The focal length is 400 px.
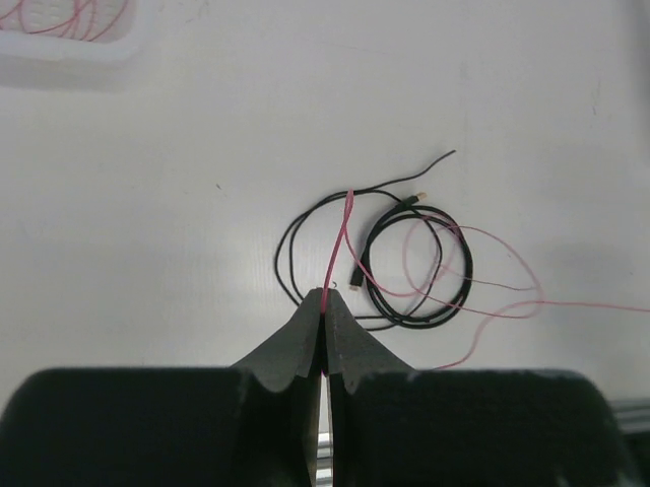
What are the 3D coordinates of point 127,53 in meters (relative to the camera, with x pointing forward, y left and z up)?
(0.308, 0.156, 0.154)

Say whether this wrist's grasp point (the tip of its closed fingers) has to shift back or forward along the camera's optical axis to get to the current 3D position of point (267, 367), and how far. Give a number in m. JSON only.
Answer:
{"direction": "back", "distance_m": 0.073}

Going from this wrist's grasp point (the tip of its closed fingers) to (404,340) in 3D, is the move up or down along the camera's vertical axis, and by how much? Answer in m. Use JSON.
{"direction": "down", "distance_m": 0.091}

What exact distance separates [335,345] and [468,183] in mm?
461

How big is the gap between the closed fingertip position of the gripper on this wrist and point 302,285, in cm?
29.5

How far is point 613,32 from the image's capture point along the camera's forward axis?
22.73 inches

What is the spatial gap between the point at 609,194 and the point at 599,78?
0.551 ft

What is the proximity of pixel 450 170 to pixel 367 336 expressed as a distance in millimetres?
443

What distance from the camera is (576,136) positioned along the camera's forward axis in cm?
55.4

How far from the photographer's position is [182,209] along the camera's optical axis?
0.411 m

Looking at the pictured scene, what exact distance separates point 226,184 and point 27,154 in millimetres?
186

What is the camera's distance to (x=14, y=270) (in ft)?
1.217

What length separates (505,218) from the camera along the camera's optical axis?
0.517 meters

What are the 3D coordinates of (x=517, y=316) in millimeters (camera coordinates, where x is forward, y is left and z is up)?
(519, -249, -87)

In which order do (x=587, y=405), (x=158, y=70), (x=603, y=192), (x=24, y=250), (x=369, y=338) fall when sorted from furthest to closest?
(x=603, y=192) > (x=158, y=70) > (x=24, y=250) > (x=369, y=338) > (x=587, y=405)

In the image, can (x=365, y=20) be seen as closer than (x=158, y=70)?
No

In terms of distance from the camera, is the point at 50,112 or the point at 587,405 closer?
the point at 587,405

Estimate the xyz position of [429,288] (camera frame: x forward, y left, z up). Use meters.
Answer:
(0.479, -0.122, -0.047)

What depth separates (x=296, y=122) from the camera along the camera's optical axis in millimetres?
445

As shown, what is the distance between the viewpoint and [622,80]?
1.905ft

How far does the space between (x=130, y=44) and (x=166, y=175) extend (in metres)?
0.132

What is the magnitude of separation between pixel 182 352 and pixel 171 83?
0.279m

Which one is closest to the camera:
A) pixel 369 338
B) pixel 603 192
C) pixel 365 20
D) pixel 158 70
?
pixel 369 338

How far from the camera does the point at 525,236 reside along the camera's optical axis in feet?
1.723

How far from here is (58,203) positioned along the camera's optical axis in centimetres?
38.1

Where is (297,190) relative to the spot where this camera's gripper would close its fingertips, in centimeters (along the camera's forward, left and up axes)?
(29.4, 3.2, 8.3)

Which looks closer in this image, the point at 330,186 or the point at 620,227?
the point at 330,186
